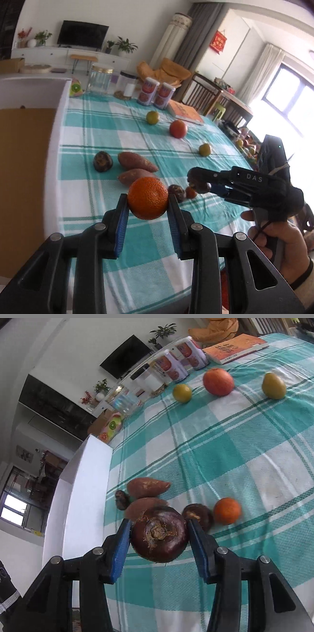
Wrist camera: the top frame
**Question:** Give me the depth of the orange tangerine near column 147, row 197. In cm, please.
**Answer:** 10.4 cm or so.

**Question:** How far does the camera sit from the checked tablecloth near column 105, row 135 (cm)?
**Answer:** That's 38.3 cm.

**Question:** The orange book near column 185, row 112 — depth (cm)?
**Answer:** It's about 73.0 cm away.

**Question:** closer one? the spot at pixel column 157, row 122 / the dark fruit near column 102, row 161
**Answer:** The dark fruit near column 102, row 161 is nearer the lens.

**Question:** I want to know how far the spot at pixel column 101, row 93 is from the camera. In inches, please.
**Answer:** The depth is 20.7 in.

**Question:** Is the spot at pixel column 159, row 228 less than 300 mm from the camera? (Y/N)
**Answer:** Y.

